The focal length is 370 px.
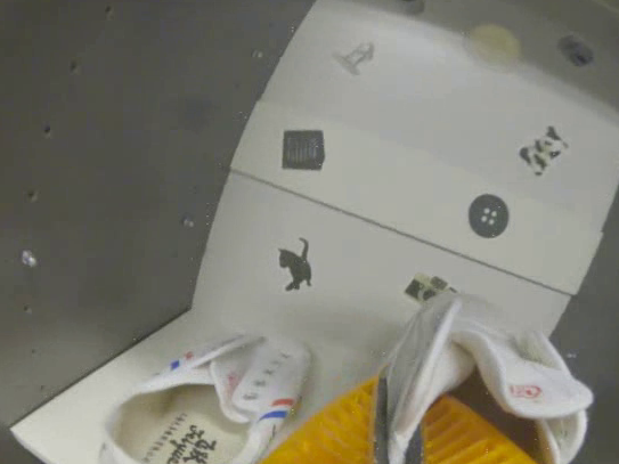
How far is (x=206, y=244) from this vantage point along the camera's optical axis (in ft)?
1.141

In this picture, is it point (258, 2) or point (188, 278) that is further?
point (188, 278)

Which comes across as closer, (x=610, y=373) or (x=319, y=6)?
(x=610, y=373)

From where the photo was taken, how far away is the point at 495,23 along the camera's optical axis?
0.278m

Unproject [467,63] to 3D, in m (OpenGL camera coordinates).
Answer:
(0.136, 0.181, -0.288)

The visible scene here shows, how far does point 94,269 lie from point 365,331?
231mm

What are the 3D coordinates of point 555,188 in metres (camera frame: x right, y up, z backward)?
(0.217, 0.048, -0.280)

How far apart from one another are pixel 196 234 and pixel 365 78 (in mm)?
216

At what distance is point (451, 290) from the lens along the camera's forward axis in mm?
298

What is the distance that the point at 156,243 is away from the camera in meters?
0.266

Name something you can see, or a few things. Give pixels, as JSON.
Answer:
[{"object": "shoe cabinet", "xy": [82, 116]}]

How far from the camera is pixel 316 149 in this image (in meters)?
0.318

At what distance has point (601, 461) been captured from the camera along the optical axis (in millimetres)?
134

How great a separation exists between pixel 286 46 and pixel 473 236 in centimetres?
26.2

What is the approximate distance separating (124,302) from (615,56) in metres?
0.527

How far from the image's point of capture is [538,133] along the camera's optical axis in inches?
11.03

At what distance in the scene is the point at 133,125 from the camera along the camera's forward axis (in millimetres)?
187

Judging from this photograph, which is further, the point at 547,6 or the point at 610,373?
the point at 547,6
